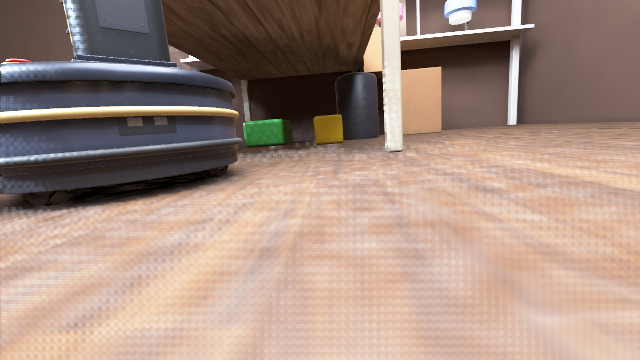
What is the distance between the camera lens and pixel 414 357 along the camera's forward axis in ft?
0.430

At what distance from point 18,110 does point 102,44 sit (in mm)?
180

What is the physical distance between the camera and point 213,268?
0.236 meters

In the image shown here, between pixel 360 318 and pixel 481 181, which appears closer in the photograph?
pixel 360 318

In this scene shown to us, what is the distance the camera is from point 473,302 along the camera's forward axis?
0.167 meters

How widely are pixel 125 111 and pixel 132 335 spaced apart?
0.481 meters

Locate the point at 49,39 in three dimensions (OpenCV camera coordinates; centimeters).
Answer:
(-294.6, -153.0, 309.7)

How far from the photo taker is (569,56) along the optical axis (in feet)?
7.465

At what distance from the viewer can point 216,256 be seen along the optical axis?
0.260 meters

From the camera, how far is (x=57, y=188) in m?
0.510

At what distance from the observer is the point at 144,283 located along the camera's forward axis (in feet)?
0.723

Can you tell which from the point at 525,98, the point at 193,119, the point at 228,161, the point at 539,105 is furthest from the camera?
the point at 525,98

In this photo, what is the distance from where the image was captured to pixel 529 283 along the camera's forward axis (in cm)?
18.1

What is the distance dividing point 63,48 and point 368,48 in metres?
3.305

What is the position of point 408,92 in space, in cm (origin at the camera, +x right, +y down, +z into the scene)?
(76.4, -75.5, 245.4)

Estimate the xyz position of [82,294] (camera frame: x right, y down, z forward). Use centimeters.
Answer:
(-17.6, 8.5, 21.1)

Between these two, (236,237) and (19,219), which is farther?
(19,219)

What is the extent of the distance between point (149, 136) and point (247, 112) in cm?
256.8

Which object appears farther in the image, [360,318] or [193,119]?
[193,119]

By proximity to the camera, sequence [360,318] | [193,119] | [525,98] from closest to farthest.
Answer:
[360,318] → [193,119] → [525,98]

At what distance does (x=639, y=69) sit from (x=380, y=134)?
187.2 cm

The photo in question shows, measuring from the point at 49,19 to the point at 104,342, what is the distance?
4.416 metres

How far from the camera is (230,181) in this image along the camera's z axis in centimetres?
68.8
